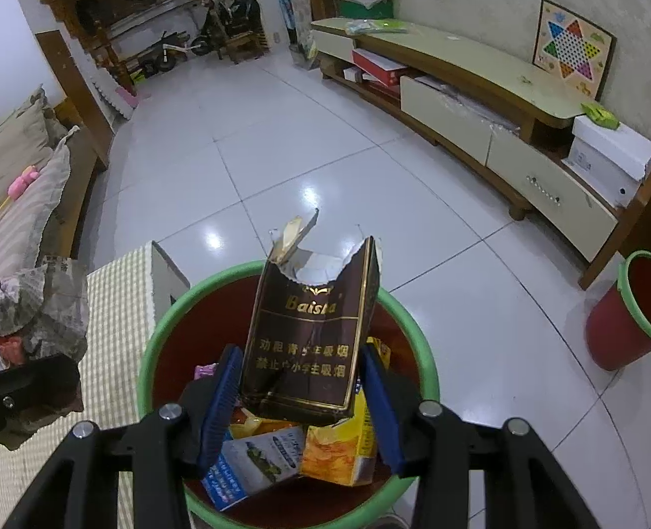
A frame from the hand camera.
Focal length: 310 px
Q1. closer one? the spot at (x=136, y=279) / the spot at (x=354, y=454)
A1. The spot at (x=136, y=279) and the spot at (x=354, y=454) differ in depth, and the closer of them is the spot at (x=354, y=454).

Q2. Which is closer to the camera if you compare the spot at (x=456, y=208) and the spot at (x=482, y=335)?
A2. Between the spot at (x=456, y=208) and the spot at (x=482, y=335), the one closer to the camera is the spot at (x=482, y=335).

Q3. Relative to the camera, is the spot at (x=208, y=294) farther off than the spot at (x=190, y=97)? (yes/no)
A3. No

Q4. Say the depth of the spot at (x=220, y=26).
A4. The camera sees the spot at (x=220, y=26) at a depth of 206.4 centimeters.

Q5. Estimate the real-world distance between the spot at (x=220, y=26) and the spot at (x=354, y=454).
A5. The real-world distance between the spot at (x=220, y=26) and the spot at (x=354, y=454) is approximately 313.1 centimeters.

